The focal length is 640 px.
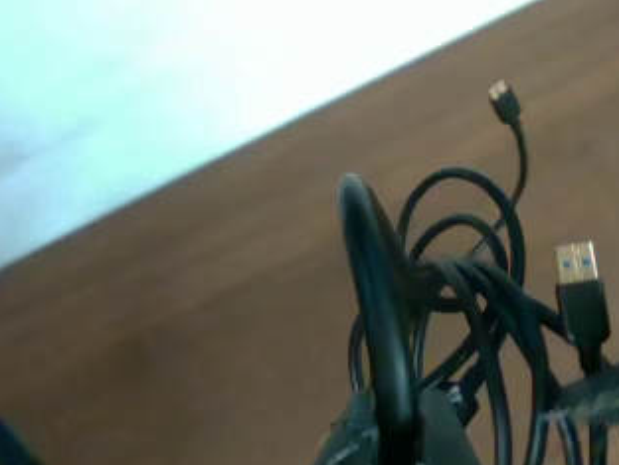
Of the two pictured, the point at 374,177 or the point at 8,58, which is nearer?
the point at 8,58

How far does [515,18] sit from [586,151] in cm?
18.7

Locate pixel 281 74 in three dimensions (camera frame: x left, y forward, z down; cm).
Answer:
(2.6, 65.6, -16.1)

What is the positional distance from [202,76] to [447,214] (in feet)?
0.882

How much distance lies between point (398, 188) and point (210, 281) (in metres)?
0.208

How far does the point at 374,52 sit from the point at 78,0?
286mm

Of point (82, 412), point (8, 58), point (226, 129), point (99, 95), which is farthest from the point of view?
point (226, 129)

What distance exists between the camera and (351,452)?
0.074m

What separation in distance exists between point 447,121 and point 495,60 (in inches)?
3.54

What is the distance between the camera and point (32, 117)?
61.0cm

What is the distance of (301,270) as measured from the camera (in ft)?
2.082

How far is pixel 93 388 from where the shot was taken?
659 mm

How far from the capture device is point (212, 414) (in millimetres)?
604

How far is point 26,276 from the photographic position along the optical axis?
74.9 centimetres

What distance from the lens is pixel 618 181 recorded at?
55.7cm

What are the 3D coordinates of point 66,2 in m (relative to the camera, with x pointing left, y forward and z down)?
(0.187, 0.525, -0.180)

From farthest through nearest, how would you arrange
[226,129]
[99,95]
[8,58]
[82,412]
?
[226,129] → [82,412] → [99,95] → [8,58]

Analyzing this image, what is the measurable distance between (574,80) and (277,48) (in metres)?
0.300

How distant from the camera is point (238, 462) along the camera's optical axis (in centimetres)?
57.7

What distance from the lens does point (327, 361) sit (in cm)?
58.6

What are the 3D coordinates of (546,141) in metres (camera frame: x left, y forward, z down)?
(-0.232, 0.599, -0.089)

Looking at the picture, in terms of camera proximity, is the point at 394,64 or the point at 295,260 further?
the point at 394,64
